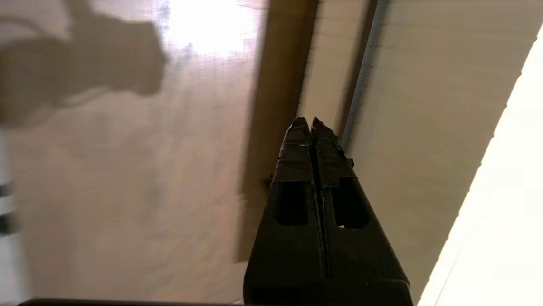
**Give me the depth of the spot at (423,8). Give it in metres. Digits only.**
0.257

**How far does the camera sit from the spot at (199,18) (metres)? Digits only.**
0.500

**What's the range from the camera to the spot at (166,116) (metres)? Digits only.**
0.546

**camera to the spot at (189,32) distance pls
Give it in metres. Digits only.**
0.504

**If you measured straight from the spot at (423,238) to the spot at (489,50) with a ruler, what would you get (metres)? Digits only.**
0.153

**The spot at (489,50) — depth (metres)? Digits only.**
0.203

